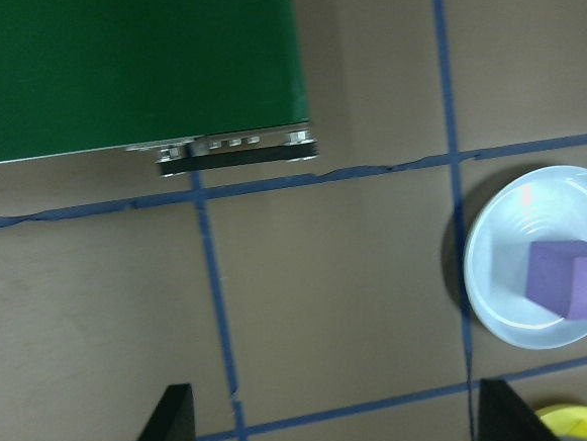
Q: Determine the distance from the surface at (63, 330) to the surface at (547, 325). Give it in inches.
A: My estimate is 19.1 inches.
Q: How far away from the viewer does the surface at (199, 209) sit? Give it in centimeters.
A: Its depth is about 42.8 centimeters.
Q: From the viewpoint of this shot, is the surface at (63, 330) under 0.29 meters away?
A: no
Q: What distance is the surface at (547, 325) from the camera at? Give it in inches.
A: The depth is 19.4 inches.
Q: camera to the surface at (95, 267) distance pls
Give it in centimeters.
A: Roughly 42.5 centimeters.
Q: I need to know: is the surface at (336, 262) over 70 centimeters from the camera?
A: no
